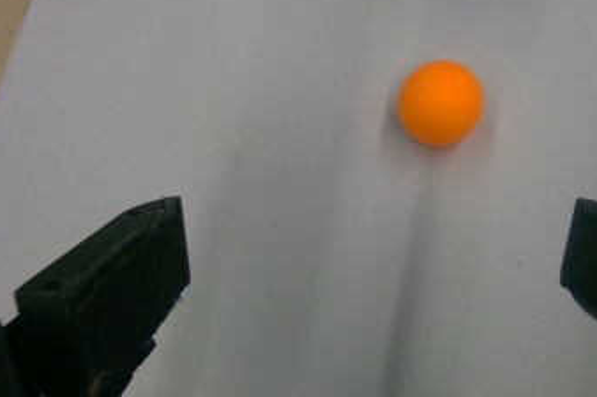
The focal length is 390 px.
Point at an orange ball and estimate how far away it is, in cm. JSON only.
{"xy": [440, 99], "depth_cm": 17.0}
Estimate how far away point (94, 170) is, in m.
0.252
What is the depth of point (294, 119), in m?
0.226
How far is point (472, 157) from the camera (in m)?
0.198
